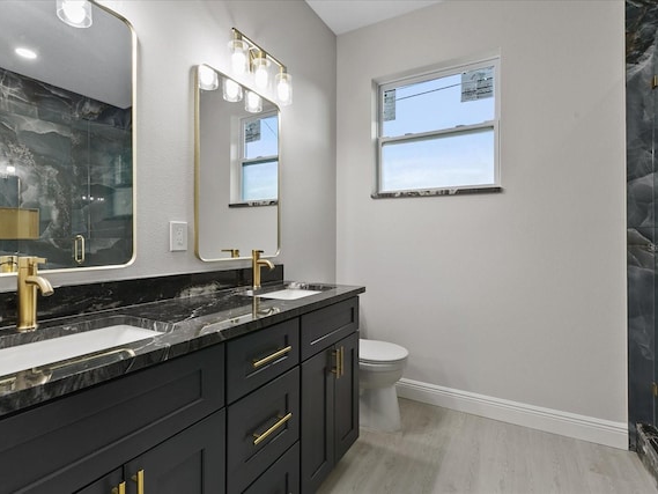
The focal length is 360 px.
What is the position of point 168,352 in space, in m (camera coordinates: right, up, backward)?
(-0.36, -0.24, -0.79)

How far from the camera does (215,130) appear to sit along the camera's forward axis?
67.5 inches

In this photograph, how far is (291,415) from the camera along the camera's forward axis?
1298mm

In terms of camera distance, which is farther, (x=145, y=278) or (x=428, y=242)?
(x=428, y=242)

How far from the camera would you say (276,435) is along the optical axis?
121 cm

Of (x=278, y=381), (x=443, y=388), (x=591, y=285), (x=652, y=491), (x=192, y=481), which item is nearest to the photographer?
(x=192, y=481)

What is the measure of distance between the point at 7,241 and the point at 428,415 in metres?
2.37

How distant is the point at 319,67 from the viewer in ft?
8.62

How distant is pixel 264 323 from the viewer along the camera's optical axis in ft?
3.64

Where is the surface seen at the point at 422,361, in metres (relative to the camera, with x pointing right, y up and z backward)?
(0.67, -0.82, -2.56)

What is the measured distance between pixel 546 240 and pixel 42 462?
2.45 m

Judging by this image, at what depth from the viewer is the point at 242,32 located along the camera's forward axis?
1.89 metres

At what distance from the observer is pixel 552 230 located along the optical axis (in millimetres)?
2171

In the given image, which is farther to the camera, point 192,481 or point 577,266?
point 577,266

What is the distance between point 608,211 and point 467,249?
774 millimetres

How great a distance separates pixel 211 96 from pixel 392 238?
1567mm

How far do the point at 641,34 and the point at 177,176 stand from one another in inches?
97.2

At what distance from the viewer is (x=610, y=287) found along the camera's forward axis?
6.69ft

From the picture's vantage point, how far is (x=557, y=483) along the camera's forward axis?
5.62 feet

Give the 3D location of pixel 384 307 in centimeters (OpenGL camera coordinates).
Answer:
(42, -45, -269)

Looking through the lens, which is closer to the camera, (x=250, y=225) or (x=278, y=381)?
(x=278, y=381)

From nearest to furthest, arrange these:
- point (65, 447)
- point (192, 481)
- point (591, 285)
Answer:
1. point (65, 447)
2. point (192, 481)
3. point (591, 285)

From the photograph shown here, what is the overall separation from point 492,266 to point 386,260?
715 mm
